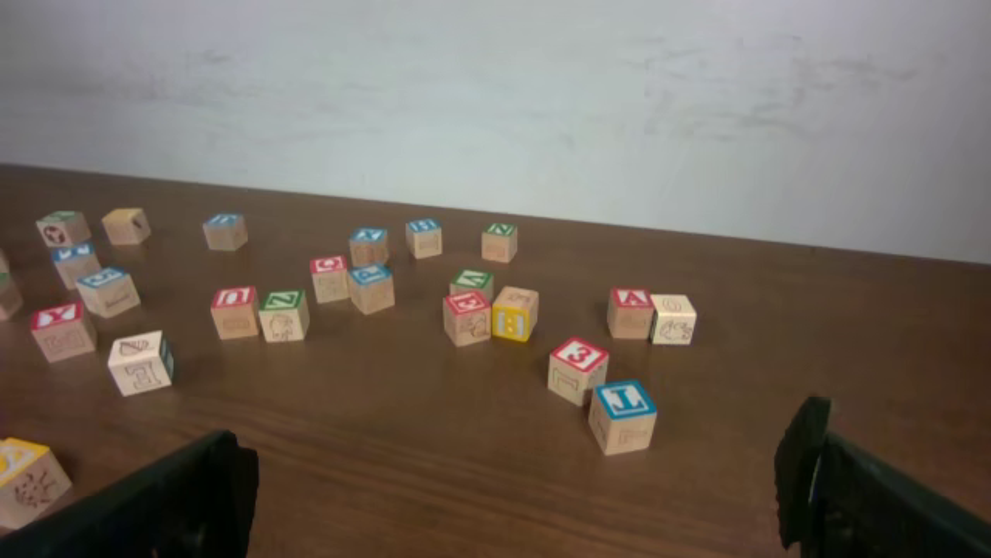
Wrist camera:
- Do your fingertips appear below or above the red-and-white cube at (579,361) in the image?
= below
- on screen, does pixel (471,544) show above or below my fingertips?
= below
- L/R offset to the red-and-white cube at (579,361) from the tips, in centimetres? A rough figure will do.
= right 6
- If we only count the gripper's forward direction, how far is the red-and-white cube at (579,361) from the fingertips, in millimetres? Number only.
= 215
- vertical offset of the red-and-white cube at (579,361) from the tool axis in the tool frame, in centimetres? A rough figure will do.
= down 12
